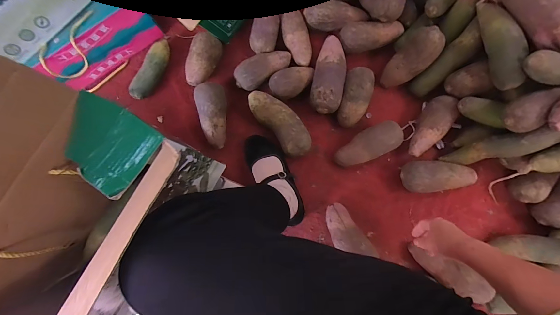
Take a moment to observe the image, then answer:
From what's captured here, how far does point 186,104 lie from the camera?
706mm

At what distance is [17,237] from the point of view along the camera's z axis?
36.2 centimetres

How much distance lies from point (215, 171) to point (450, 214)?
56.4 centimetres

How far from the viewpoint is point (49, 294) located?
435 millimetres

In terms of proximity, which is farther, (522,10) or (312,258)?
(522,10)

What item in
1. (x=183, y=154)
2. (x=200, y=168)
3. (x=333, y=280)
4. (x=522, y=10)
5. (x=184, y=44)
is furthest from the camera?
(x=184, y=44)

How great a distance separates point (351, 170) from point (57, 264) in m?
0.616

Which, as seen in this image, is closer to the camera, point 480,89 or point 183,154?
point 183,154

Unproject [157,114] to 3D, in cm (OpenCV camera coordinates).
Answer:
(-33.2, -11.5, 69.7)

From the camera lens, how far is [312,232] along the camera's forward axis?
0.641m

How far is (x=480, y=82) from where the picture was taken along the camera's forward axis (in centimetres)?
56.7

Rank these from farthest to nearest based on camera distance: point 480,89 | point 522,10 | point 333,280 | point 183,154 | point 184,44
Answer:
point 184,44 > point 480,89 > point 522,10 > point 183,154 > point 333,280

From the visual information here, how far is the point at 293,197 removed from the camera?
21.87 inches

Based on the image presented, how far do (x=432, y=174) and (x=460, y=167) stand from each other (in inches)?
2.70

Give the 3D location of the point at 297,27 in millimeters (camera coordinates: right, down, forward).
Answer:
(44, -327, 648)

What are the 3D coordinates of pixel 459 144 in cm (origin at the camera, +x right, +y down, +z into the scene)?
(43.4, -3.1, 62.2)

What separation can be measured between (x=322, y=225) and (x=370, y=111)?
32.2cm

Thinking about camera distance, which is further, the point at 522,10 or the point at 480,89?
the point at 480,89

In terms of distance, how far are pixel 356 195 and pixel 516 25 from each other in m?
0.468

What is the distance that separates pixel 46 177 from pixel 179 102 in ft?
1.327

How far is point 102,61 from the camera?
696mm

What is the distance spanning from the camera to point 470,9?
1.875 feet

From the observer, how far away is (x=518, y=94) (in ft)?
1.770
